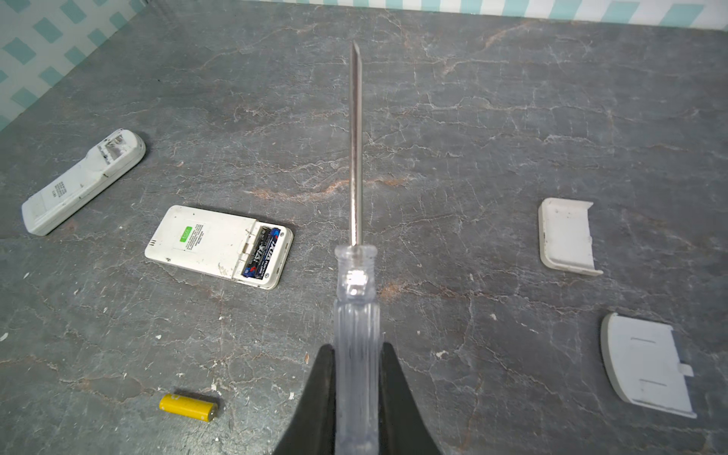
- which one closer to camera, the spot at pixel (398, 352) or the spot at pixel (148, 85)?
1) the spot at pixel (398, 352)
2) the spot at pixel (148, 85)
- 1
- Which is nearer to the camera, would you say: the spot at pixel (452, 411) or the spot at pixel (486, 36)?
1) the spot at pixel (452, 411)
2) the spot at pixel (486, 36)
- 1
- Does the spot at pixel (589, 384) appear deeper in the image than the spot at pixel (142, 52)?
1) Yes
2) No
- 2
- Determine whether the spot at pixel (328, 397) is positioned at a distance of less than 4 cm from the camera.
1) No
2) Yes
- 1
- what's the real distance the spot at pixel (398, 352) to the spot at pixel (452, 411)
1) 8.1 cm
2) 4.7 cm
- 2
